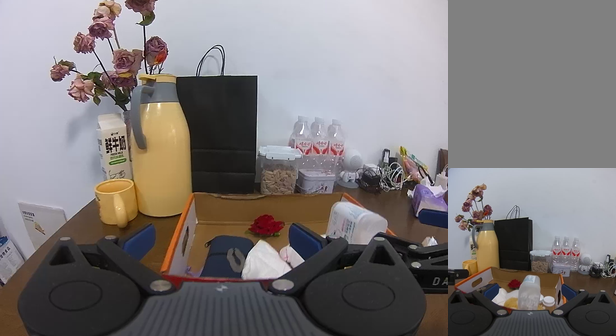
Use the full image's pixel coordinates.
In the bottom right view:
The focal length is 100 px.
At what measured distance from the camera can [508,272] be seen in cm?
41.1

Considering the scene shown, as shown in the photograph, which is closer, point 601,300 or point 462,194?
point 601,300

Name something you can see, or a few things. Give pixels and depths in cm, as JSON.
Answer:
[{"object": "bottle", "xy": [529, 292], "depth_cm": 17.6}, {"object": "box", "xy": [476, 282], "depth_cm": 32.2}]

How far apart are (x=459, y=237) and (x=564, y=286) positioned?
1.102 metres

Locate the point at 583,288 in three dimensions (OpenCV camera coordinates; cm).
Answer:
(23.5, 16.1, 37.1)

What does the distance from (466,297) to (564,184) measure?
77.4 centimetres

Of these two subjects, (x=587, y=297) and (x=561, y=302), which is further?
(x=561, y=302)

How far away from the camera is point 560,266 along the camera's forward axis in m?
0.511

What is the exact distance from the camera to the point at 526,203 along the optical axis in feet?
2.058

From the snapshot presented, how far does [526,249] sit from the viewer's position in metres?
0.555

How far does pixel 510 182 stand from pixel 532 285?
796mm

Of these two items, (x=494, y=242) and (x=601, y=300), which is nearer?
(x=601, y=300)

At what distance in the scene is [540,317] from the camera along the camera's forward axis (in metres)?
0.048

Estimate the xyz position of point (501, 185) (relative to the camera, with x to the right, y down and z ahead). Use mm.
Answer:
(-244, -562, 637)

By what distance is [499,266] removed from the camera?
556mm

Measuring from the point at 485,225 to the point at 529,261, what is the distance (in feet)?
1.092

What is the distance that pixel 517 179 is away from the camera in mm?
602

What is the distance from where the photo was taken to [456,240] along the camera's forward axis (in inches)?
32.78
